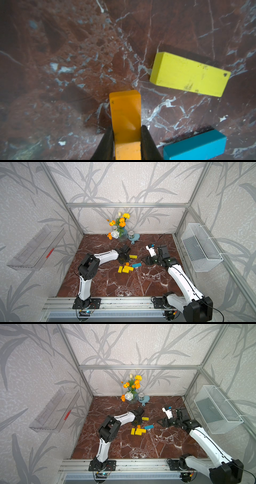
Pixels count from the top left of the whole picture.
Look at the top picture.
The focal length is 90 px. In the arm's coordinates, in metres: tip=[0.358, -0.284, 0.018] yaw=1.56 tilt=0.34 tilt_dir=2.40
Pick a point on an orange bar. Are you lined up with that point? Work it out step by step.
Orange bar: at (125, 113)
Going straight down, the gripper lands at: (127, 130)
Gap right in the picture ≈ -0.003 m
Gap up in the picture ≈ 0.023 m
Picture right, in the arm's axes = (cos(yaw), sin(yaw)) = (cos(1.56), sin(1.56)) = (0.011, 1.000)
Picture up, in the arm's axes = (-sin(yaw), cos(yaw)) = (-1.000, 0.011)
Move = gap right × picture right + gap up × picture up = -0.003 × (0.011, 1.000) + 0.023 × (-1.000, 0.011) = (-0.023, -0.003) m
Goal = tip + move = (0.358, -0.284) + (-0.023, -0.003) = (0.335, -0.287) m
Distance to move = √((-0.023)² + (-0.003)²) = 0.023 m
Lined up (within 0.02 m)? 0.023 ≥ 0.02, so no
